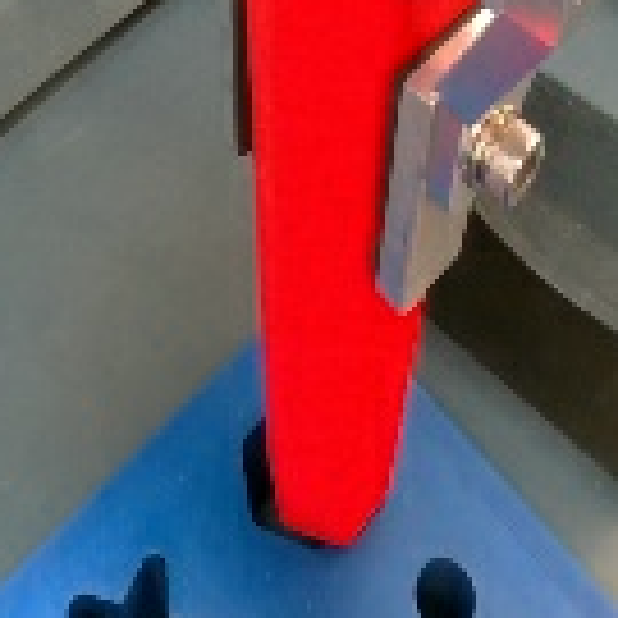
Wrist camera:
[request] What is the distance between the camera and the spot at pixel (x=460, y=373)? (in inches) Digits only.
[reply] 12.5
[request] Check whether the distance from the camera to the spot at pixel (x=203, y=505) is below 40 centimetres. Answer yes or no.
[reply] yes
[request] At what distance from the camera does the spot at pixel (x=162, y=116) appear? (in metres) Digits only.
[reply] 0.383
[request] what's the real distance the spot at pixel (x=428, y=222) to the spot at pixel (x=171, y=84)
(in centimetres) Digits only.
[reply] 28.0
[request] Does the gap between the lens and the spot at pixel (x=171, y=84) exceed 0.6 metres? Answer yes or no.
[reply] no
